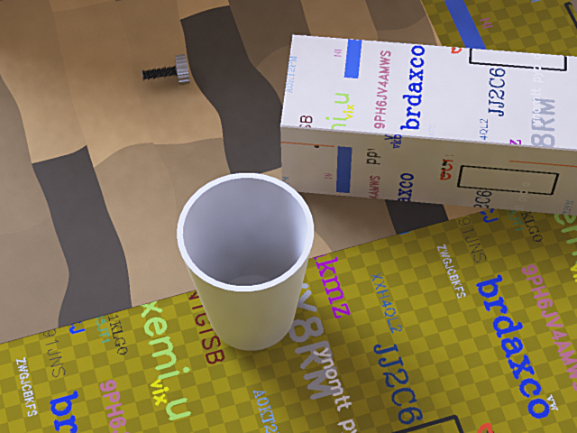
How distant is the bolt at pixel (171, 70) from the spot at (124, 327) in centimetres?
~17.7 cm
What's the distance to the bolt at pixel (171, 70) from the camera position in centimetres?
~85.5 cm
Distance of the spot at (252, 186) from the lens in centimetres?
~72.1 cm
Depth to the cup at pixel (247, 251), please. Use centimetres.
~76.8 cm
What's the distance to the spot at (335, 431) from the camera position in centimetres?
~74.1 cm
